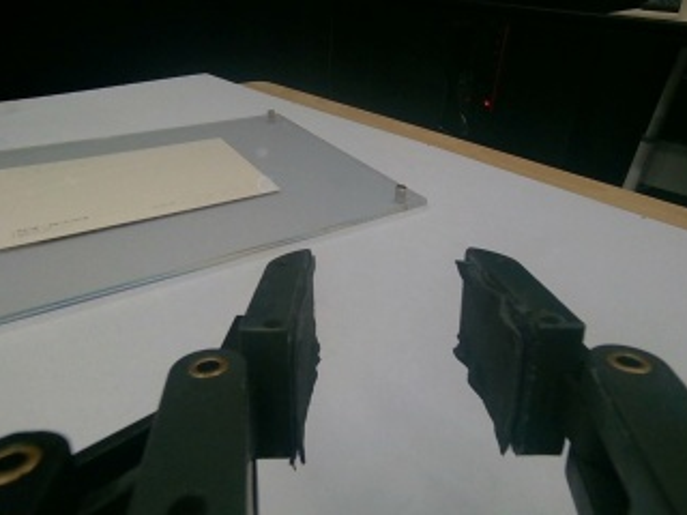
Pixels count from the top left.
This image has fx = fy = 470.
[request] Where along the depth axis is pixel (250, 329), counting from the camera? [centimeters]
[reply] 7.2
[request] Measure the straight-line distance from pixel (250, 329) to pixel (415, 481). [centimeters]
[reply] 12.4
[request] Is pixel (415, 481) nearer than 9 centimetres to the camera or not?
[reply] no
